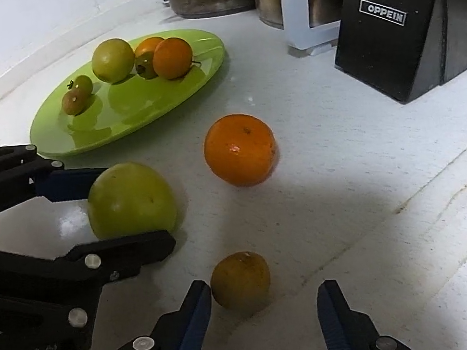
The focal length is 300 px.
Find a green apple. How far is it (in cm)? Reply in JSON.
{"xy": [130, 199], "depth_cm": 13.2}
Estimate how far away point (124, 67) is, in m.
0.259
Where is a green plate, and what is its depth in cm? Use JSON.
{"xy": [121, 107], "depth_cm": 24.2}
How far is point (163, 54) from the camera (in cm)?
23.0
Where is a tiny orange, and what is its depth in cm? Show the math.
Position in the image: (239, 144)
Endpoints: (204, 150), (276, 150)
Size in pixels = 276 - 204 = 72 px
True size ~ 4.0 cm
Distance from the camera = focal length * true size / size in pixels = 300 * 4.0 / 72 = 16.7 cm
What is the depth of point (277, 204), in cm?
16.7
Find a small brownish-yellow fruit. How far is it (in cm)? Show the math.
Position in the image: (242, 275)
Endpoints: (238, 252), (242, 312)
Size in pixels = sqrt((242 - 238)**2 + (312 - 252)**2) = 60 px
True size ~ 2.6 cm
Distance from the camera = focal length * true size / size in pixels = 300 * 2.6 / 60 = 13.0 cm
